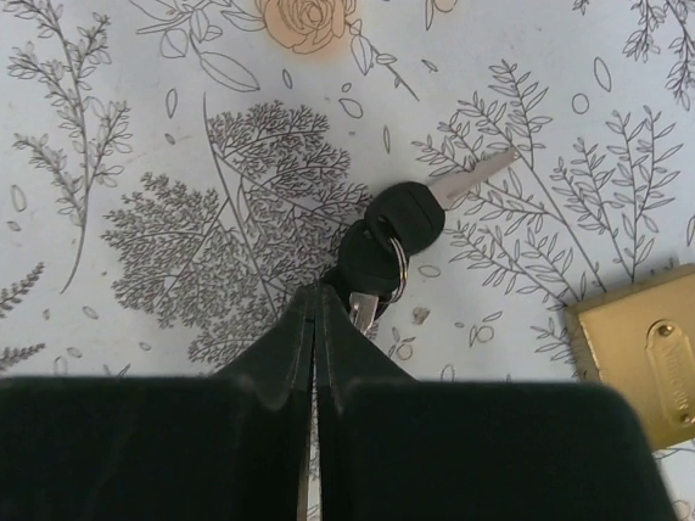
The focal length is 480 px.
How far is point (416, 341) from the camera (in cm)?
16.5
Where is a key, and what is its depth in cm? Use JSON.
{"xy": [408, 211], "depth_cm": 15.1}
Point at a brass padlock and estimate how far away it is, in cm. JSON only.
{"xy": [640, 337], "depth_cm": 15.1}
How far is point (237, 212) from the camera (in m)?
0.156
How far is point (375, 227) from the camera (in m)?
0.150
